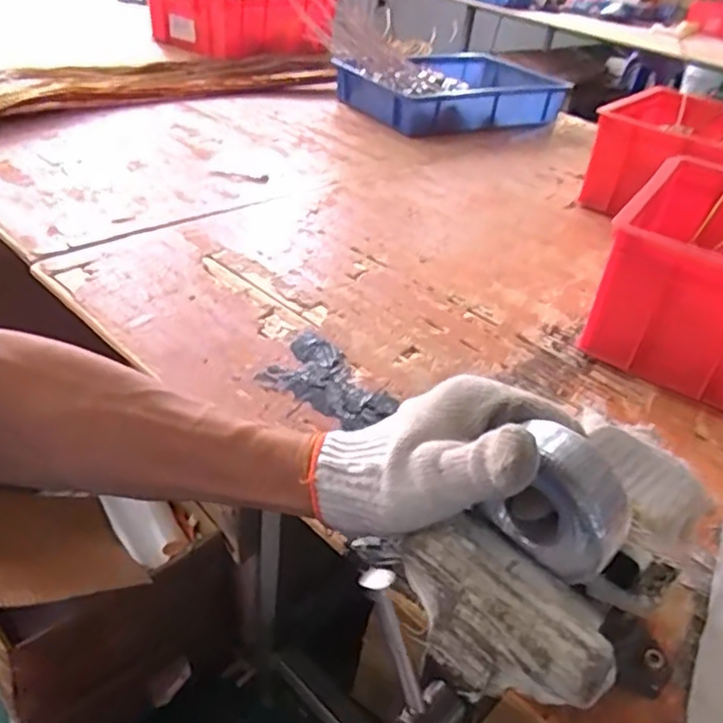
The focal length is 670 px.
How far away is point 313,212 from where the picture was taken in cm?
91.2

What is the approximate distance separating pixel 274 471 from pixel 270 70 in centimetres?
134.8

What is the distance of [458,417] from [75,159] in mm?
859

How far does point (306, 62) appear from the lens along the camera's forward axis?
154.3cm

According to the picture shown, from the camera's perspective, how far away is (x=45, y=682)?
0.88 metres

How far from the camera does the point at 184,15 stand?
1.57 metres

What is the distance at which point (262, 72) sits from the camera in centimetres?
149.8

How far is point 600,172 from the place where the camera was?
3.307 ft

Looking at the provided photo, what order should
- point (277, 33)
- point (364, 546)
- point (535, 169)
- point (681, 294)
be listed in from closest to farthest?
point (364, 546) → point (681, 294) → point (535, 169) → point (277, 33)

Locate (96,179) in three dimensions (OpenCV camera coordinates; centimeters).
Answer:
(-36.6, -25.2, 92.2)

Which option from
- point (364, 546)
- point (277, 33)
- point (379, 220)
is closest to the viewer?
point (364, 546)

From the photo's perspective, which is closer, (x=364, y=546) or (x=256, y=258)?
(x=364, y=546)

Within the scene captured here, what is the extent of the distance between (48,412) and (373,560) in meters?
0.23

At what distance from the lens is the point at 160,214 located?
33.76 inches

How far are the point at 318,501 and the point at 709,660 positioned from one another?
280 mm

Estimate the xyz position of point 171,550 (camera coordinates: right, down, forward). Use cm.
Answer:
(-28.3, 28.0, 99.4)

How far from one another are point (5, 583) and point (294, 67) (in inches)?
47.31

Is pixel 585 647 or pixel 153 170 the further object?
pixel 153 170

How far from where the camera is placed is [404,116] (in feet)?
4.16

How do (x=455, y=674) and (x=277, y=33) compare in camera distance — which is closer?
(x=455, y=674)

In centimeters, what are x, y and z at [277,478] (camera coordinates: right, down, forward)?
(-4.5, 6.3, 35.9)

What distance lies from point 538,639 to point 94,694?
2.954 ft

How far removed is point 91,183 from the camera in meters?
0.91
